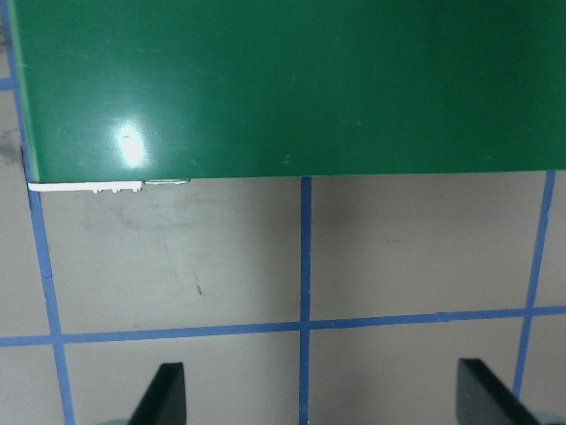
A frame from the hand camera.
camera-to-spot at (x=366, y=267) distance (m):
0.443
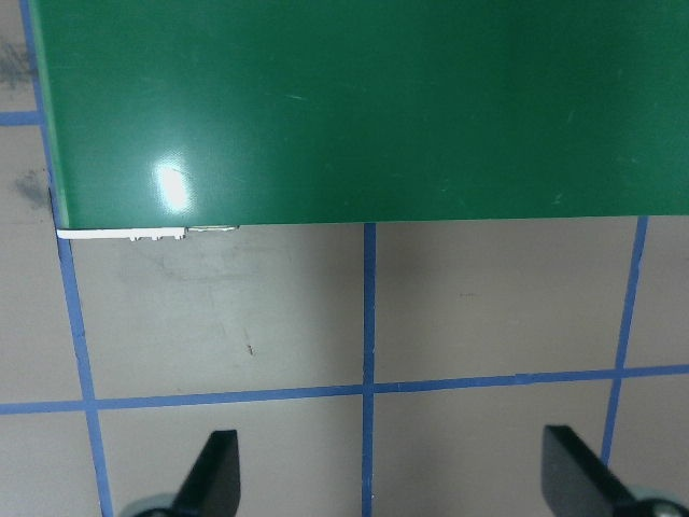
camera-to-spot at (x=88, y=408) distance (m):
0.428
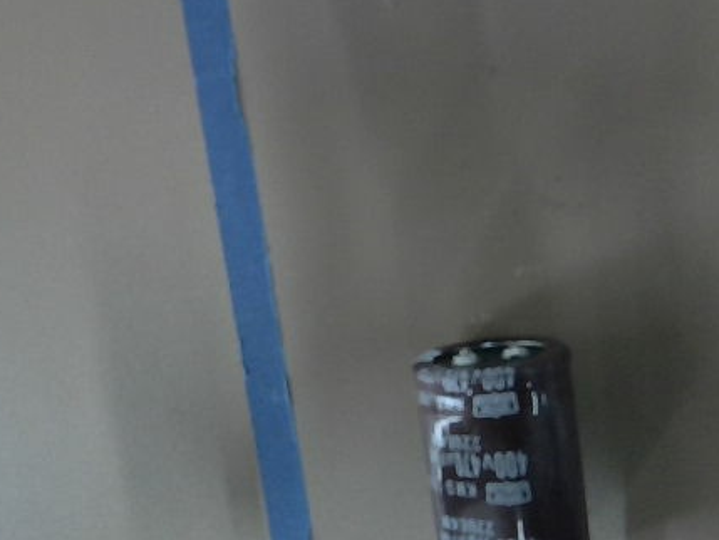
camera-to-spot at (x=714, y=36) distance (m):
0.148
